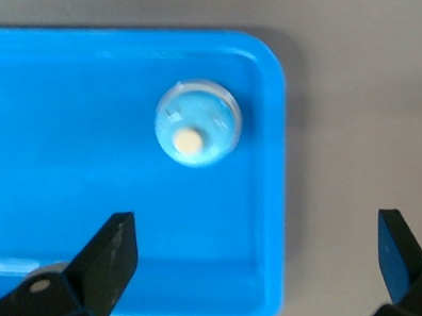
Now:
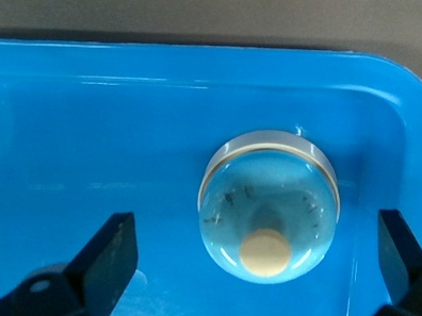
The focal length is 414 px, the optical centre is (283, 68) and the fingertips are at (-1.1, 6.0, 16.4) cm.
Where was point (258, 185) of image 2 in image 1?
[186, 107]
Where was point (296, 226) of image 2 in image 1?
[206, 129]
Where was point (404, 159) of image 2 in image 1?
[263, 94]
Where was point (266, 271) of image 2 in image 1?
[190, 152]
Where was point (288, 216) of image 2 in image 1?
[201, 123]
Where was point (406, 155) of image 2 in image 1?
[263, 92]
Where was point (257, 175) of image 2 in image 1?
[186, 102]
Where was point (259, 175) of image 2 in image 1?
[187, 102]
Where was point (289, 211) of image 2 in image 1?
[202, 121]
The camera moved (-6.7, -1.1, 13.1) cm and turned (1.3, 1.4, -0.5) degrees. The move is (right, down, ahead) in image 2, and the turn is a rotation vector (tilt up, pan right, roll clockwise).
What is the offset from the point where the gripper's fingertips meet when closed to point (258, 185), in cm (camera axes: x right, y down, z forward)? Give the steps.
Match in image 1: (186, 107)
Lens distortion: small
Corrected for the turn = (186, 107) rotated by (-1.3, -1.4, 0.5) degrees = (175, 116)
Parallax in x = 175 - 258 = -83 px
Pixels from centre = 175 - 283 = -108 px
Depth = (focal length × move right - pixels from centre × move ahead) / parallax = (414 × (-6.7) - (-108) × 13.1) / (-83) = (-2773.8 - (-1414.8)) / (-83) = -1359 / (-83) = 16.4 cm
Right of the camera = (x - centre x) × depth / focal length = (258 - 283) × 16.4 / 414 = -1.0 cm
Down from the camera = (y - centre y) × depth / focal length = (185 - 68) × 16.4 / 414 = 4.6 cm
From the fingertips = (right, down, depth) - fingertips = (-1.0, 4.6, 16.4) - (-1.1, 6.0, 16.4) = (0.1, -1.4, 0.0) cm
Would closing now pinch that exact spot? maybe
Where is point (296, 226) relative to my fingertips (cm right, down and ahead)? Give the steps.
Match in image 1: (206, 129)
Lens distortion: small
Corrected for the turn = (206, 129) rotated by (-1.3, -1.4, 0.5) degrees = (195, 138)
Parallax in x = 195 - 296 = -101 px
Pixels from centre = 195 - 283 = -88 px
Depth = (focal length × move right - pixels from centre × move ahead) / parallax = (414 × (-6.7) - (-88) × 13.1) / (-101) = (-2773.8 - (-1152.8)) / (-101) = -1621 / (-101) = 16.0 cm
Right of the camera = (x - centre x) × depth / focal length = (296 - 283) × 16.0 / 414 = 0.5 cm
Down from the camera = (y - centre y) × depth / focal length = (226 - 68) × 16.0 / 414 = 6.1 cm
From the fingertips = (right, down, depth) - fingertips = (0.5, 6.1, 16.0) - (-1.1, 6.0, 16.4) = (1.6, 0.1, -0.4) cm
Would closing now pinch that exact spot? yes
